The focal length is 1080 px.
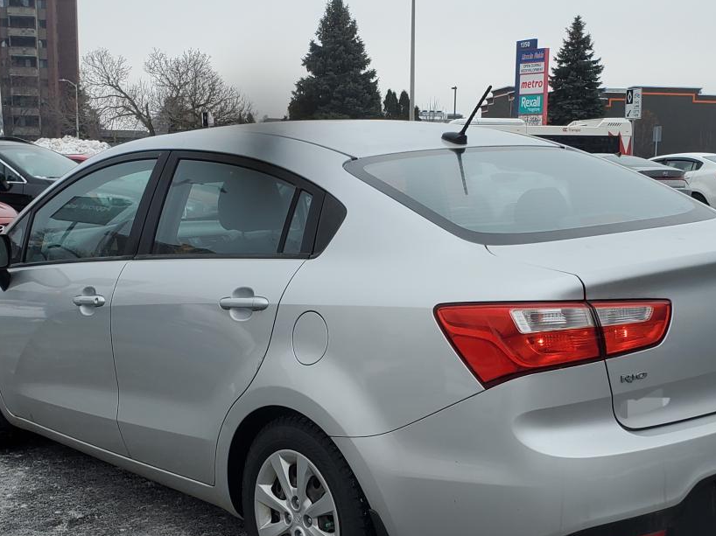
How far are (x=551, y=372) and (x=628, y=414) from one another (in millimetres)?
284

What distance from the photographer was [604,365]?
9.48ft

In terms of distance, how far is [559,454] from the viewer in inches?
111

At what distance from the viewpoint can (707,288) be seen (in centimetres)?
312

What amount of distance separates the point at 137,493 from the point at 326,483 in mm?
1903

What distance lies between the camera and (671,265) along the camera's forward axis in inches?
120

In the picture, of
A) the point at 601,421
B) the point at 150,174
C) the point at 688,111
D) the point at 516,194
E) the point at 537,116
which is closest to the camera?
the point at 601,421

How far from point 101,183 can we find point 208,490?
154 cm

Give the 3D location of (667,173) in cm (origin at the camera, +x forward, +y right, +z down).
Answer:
(1998, 567, -172)

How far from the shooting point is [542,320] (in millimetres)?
2846

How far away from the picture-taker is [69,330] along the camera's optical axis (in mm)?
4482

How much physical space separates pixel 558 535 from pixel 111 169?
2.61m

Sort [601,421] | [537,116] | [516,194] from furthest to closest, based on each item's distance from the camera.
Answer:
[537,116]
[516,194]
[601,421]

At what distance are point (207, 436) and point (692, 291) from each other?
169cm

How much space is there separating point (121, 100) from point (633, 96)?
1612 inches

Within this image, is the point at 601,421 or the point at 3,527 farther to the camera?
the point at 3,527

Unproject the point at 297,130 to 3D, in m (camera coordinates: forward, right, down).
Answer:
(3.86, -0.21, -0.48)

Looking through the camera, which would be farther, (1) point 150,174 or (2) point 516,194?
(1) point 150,174

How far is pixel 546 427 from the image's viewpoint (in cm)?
285

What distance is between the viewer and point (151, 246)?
414cm

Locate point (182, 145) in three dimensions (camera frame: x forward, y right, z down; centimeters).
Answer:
(419, -67, -46)

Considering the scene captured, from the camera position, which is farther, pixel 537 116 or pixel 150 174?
pixel 537 116

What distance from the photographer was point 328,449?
3.22m
